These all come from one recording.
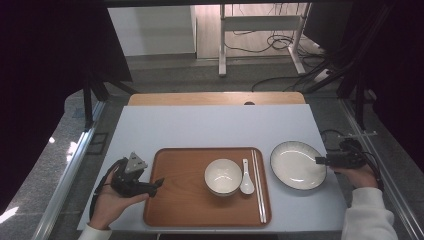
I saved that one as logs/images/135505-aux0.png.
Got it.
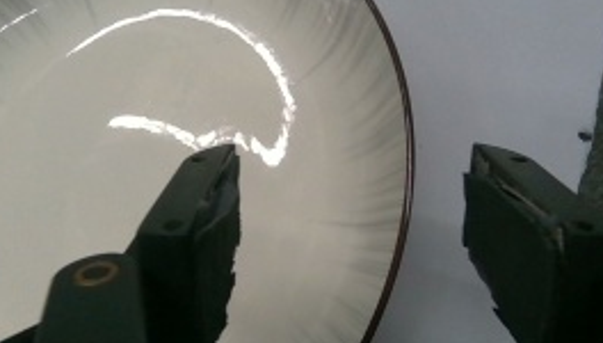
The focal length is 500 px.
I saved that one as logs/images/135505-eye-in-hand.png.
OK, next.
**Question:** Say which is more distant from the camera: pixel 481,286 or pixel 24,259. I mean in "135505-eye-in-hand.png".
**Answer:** pixel 24,259

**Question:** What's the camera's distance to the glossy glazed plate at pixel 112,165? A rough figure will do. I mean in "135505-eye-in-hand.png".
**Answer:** 165 millimeters

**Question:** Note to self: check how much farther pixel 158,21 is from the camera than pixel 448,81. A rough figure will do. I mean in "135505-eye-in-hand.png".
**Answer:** 25 millimeters

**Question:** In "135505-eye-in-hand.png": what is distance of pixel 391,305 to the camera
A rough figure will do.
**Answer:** 137 millimeters

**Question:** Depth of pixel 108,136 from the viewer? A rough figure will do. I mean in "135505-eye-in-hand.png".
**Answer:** 169 millimeters

